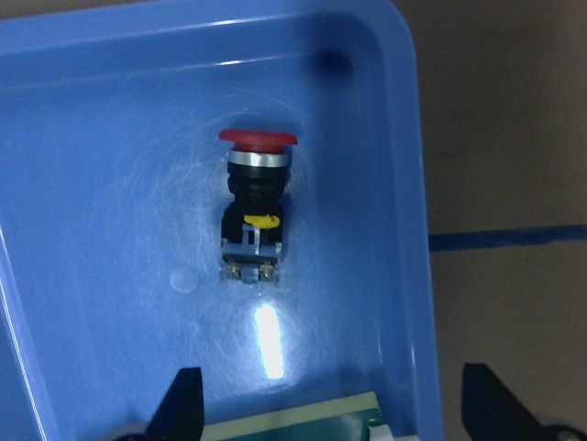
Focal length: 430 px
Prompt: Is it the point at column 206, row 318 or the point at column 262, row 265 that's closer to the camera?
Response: the point at column 262, row 265

